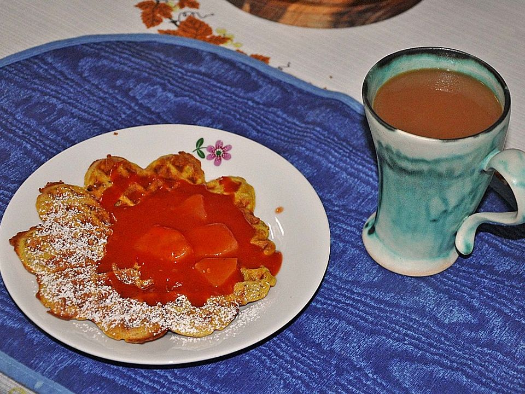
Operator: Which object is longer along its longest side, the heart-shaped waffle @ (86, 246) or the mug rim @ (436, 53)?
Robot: The heart-shaped waffle.
